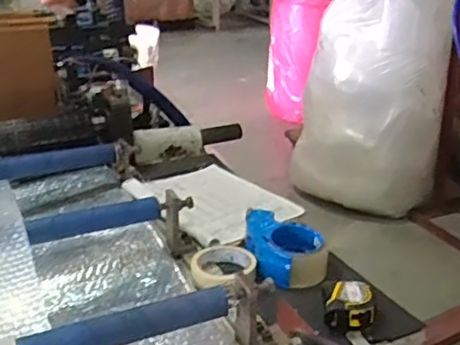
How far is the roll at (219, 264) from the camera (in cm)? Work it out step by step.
Opposite edges: (189, 271), (256, 260)
Real span ≈ 10.0 cm
Apparent span = √((256 - 189)² + (271 - 260)²) = 68 px
Focal length ≈ 590 px
Distance = focal length · real span / apparent span = 590 · 10.0 / 68 = 86.8 cm
